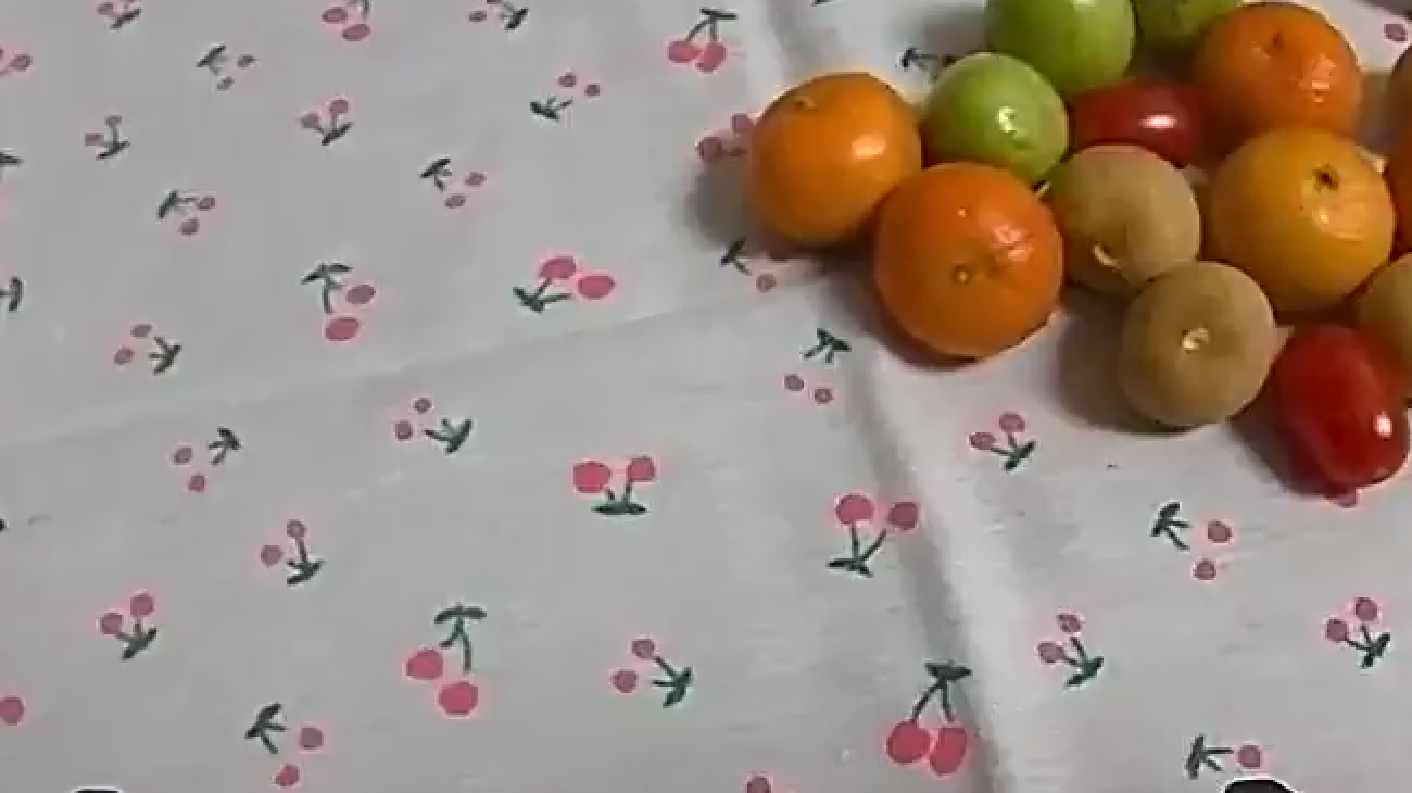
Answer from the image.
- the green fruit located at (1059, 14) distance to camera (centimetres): 29.5
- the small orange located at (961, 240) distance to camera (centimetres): 26.7
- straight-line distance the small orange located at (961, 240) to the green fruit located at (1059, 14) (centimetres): 6.0
